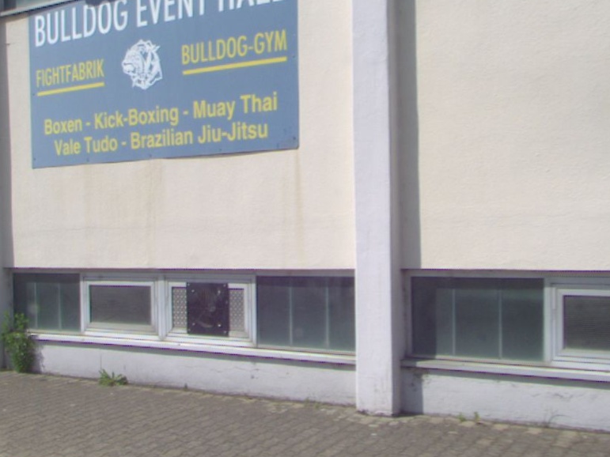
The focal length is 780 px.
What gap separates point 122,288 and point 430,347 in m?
3.01

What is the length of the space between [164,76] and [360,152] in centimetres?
205

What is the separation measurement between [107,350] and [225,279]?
4.80 ft

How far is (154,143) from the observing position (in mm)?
6759

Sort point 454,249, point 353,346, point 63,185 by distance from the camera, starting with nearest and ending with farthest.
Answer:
point 454,249, point 353,346, point 63,185

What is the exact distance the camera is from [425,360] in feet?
18.5

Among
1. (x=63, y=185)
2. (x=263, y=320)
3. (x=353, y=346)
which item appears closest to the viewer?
(x=353, y=346)

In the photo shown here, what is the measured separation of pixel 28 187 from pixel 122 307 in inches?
63.4

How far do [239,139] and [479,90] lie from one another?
197 centimetres

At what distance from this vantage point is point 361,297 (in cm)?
568

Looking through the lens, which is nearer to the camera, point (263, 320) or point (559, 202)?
point (559, 202)

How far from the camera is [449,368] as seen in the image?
17.9 feet

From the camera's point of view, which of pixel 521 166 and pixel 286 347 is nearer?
pixel 521 166

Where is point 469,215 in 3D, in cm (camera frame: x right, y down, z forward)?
(114, -8, 546)

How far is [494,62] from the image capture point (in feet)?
17.7

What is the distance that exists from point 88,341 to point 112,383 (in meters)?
0.46

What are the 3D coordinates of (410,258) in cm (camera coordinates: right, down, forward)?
(76, 21, 568)

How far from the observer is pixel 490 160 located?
540cm

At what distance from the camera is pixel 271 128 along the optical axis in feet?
20.3

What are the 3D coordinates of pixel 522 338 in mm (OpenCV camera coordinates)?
(1471, 720, 5310)

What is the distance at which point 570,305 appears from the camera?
5218 millimetres

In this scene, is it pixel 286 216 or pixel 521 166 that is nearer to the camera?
pixel 521 166

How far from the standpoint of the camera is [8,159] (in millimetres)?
7748
